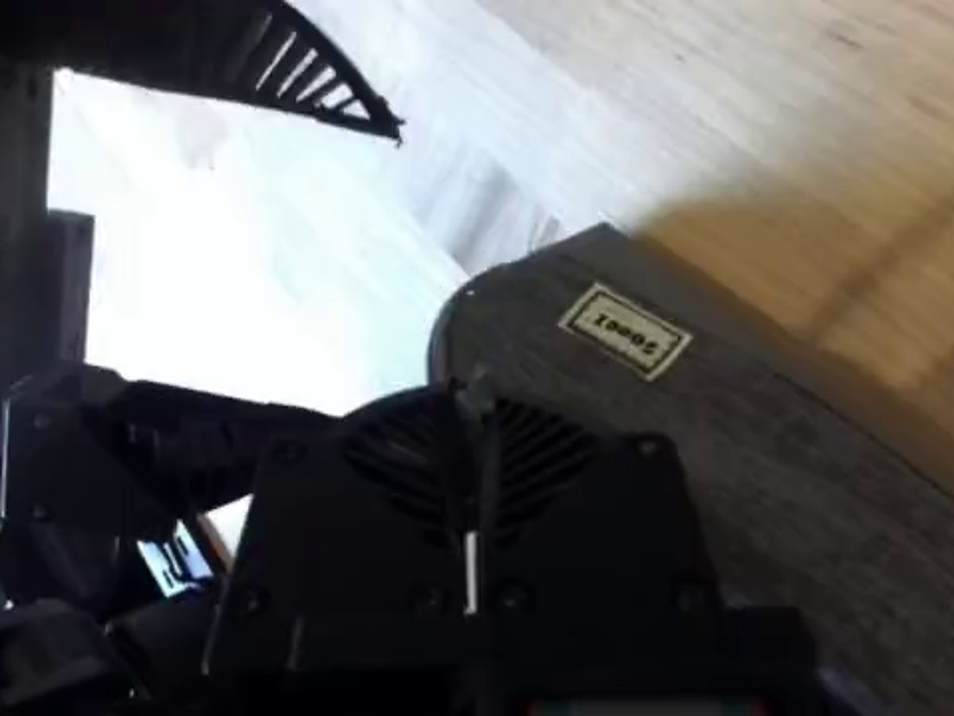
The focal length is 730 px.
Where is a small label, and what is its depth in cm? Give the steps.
Position in the image: (623, 329)
Endpoints: (576, 300), (674, 361)
Span in pixels = √((674 - 576)² + (361 - 300)²) = 115 px
Physical span ≈ 3.6 cm
Depth = focal length · physical span / span in pixels = 730 · 3.6 / 115 = 22.9 cm
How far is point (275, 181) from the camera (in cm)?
40.1
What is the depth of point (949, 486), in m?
0.213
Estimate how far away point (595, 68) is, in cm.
27.0
